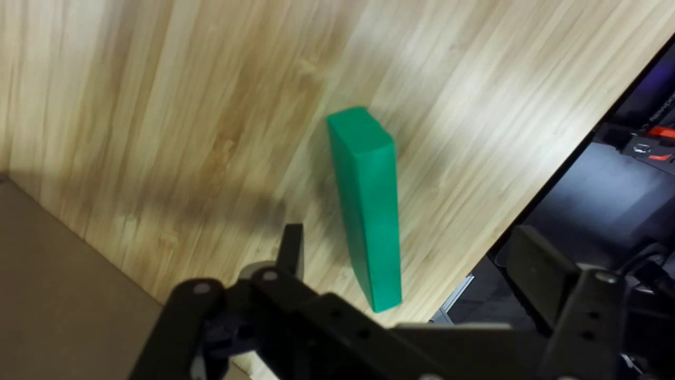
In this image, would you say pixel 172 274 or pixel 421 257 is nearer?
pixel 172 274

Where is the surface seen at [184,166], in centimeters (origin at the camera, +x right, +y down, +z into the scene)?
(-5.3, -0.9, 13.3)

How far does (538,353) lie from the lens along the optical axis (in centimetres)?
8.7

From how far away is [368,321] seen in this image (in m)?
0.089

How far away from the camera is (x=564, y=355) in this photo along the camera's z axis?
76 millimetres

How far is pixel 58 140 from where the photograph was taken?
11.6cm

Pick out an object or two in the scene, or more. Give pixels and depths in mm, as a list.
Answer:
- green block (374, 217): 133 mm

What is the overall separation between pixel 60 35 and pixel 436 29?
0.111m

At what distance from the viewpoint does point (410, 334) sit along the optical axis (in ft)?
0.301

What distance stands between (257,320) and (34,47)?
94 millimetres

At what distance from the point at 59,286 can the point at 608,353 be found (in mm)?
153

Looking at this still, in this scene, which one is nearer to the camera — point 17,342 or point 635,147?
point 17,342

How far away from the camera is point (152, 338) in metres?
0.089

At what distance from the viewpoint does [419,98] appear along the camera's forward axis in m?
0.147

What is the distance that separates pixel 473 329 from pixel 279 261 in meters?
0.062

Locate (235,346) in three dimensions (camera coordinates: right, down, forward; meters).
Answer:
(-0.030, 0.046, 0.114)

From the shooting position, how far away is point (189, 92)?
11.9 centimetres
